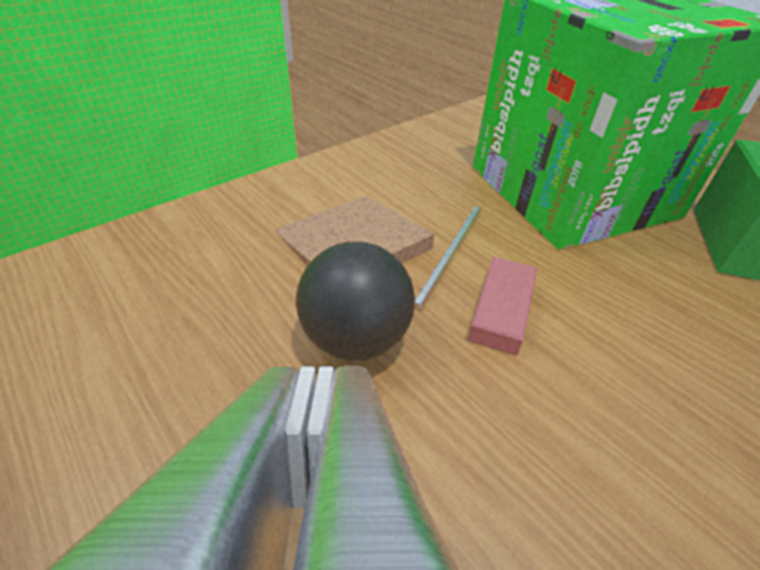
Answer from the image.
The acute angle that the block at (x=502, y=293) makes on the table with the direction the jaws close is 68 degrees.
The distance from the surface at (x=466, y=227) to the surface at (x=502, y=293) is 5.0 cm.
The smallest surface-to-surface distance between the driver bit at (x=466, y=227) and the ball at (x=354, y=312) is 1.2 cm.
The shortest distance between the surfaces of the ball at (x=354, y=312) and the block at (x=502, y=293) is 2.2 cm.
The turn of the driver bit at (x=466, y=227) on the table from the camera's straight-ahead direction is 25 degrees.
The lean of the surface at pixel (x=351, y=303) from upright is 42 degrees.
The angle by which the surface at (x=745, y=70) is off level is 90 degrees.
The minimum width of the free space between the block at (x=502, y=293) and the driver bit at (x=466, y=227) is 1.7 cm.
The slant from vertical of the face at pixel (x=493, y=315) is 90 degrees.
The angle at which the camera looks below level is 44 degrees.
